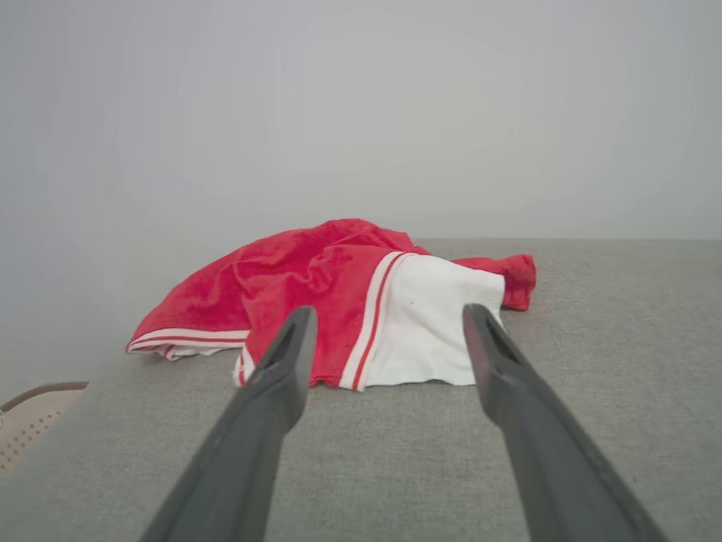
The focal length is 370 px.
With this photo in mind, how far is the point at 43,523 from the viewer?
8.80 inches

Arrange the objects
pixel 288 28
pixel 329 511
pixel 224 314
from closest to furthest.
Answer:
pixel 329 511
pixel 224 314
pixel 288 28

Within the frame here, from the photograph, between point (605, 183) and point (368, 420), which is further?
point (605, 183)

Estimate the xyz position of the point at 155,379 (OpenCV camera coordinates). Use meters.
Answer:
(-0.170, 0.089, 0.319)

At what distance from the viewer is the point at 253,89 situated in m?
0.527

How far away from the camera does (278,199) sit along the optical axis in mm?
610

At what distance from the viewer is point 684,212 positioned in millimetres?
530

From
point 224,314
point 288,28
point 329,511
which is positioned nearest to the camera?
point 329,511

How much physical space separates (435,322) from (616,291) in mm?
181

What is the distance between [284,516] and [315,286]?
0.549 ft

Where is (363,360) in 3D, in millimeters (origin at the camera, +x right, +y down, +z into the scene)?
(2, 65, 274)

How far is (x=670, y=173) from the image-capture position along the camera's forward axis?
50.6 cm

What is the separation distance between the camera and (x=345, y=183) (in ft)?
1.911

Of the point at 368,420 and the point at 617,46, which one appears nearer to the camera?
the point at 368,420

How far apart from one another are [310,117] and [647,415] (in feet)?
1.690

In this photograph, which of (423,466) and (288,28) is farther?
(288,28)

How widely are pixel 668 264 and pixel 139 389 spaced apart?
19.47 inches

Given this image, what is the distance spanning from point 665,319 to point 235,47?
58.2cm

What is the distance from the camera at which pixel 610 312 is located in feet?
0.952

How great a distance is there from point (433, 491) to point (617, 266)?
0.286 metres

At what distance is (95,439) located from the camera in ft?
0.898

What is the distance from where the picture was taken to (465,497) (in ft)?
0.643

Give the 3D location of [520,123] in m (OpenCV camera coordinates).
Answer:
(0.224, -0.210, 0.502)
